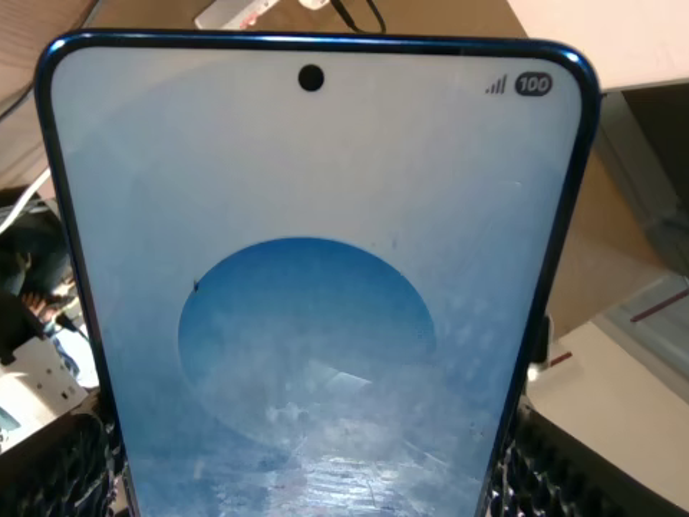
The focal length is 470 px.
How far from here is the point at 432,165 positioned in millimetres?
68

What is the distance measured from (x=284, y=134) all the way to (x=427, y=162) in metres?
0.021

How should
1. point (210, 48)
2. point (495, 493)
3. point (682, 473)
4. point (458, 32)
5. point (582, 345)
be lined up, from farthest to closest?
point (582, 345)
point (682, 473)
point (458, 32)
point (495, 493)
point (210, 48)

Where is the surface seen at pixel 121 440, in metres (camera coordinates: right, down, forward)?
(-0.045, 0.037, 0.091)

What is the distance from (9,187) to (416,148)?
0.603 metres

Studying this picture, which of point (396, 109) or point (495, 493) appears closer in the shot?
point (396, 109)

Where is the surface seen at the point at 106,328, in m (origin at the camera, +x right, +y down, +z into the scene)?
(-0.041, 0.012, 0.078)

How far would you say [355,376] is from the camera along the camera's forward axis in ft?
0.271

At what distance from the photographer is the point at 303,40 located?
61mm

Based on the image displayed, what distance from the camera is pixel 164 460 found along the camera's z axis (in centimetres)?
9.0

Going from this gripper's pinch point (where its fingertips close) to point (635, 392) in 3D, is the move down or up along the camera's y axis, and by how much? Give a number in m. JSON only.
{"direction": "down", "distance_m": 0.599}

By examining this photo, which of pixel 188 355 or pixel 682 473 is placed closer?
pixel 188 355

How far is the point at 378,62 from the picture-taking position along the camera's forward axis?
0.205ft

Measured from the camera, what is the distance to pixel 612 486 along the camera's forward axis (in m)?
0.065

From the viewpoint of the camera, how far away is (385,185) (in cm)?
6.9

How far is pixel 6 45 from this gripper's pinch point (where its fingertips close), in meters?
0.352

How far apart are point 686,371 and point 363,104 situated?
2783mm

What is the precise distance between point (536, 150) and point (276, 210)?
0.126ft

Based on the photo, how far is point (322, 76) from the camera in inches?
2.48

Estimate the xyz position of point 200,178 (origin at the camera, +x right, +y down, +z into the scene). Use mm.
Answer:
(-22, -12, 68)

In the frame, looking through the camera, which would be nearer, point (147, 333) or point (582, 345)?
point (147, 333)

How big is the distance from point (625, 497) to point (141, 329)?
0.076 m

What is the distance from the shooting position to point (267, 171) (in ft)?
0.223

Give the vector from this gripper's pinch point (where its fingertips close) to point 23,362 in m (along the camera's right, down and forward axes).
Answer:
(-0.301, 0.066, 0.330)

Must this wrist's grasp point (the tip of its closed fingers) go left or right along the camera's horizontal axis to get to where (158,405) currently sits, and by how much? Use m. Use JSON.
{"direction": "left", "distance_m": 0.027}

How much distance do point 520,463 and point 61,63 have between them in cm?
9.8

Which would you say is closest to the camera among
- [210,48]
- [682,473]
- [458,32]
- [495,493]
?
[210,48]
